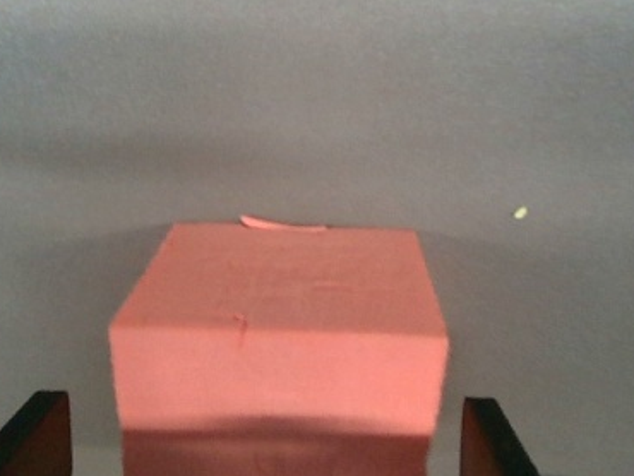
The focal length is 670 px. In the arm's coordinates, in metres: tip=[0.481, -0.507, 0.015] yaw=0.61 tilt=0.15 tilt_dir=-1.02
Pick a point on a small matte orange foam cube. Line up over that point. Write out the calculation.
Small matte orange foam cube: pixel (281, 355)
Going straight down, the gripper lands at: (266, 434)
Offset right in the image ≈ 0.006 m
Offset up in the image ≈ 0.042 m
Image right, in the arm's axes = (cos(yaw), sin(yaw)) = (cos(0.61), sin(0.61)) = (0.820, 0.573)
Image up, in the arm's axes = (-sin(yaw), cos(yaw)) = (-0.573, 0.820)
Move = offset right × image right + offset up × image up = 0.006 × (0.820, 0.573) + 0.042 × (-0.573, 0.820) = (-0.019, 0.038) m
Goal = tip + move = (0.481, -0.507) + (-0.019, 0.038) = (0.462, -0.469) m
Distance to move = √((-0.019)² + 0.038²) = 0.042 m
Already lined up (within 0.02 m)? 0.042 ≥ 0.02, so no
